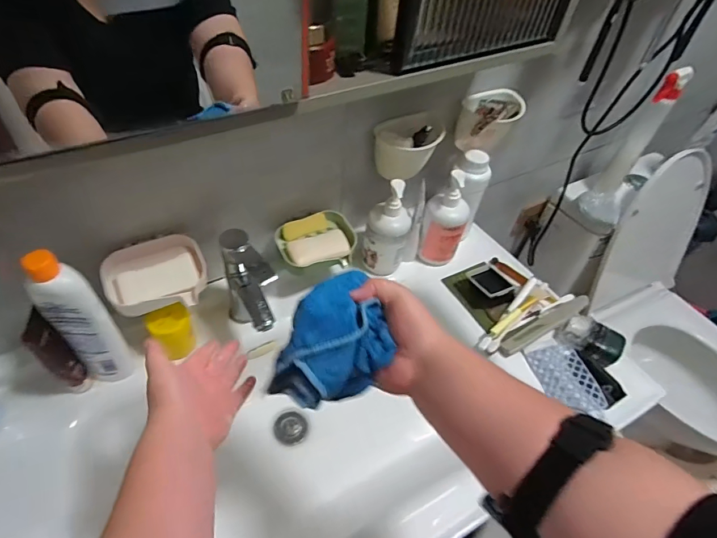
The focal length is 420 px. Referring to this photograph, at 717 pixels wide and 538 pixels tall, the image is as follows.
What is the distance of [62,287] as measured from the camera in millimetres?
447

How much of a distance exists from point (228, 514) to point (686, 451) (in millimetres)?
1275

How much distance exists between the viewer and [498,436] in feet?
0.980

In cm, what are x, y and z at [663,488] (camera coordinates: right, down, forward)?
(16.5, 12.0, 24.7)

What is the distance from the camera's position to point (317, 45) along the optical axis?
1.495 feet

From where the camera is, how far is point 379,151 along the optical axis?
0.684 metres

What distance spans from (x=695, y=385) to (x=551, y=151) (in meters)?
0.847

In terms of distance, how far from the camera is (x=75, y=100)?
1.939 ft

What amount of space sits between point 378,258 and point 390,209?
9.2cm

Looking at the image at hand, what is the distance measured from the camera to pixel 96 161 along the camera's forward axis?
0.545 metres

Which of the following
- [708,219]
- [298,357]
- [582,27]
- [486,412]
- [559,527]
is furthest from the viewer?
[708,219]

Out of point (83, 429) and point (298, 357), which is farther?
point (83, 429)

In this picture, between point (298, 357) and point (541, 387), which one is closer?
point (298, 357)

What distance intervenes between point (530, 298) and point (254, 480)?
0.553m

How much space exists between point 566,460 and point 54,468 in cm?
65.4

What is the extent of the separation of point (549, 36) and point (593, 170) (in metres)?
0.616

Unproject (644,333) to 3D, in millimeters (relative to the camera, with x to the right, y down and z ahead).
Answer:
(841, 193, 1346)

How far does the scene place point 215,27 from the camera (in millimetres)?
692

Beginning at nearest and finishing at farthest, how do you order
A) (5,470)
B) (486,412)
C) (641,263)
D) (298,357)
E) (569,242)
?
(486,412), (298,357), (5,470), (569,242), (641,263)

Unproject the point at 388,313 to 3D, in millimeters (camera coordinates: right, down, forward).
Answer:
(24, 39, 375)

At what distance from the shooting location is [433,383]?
346 mm

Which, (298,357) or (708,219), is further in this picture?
(708,219)

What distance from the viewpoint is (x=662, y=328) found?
1311 mm
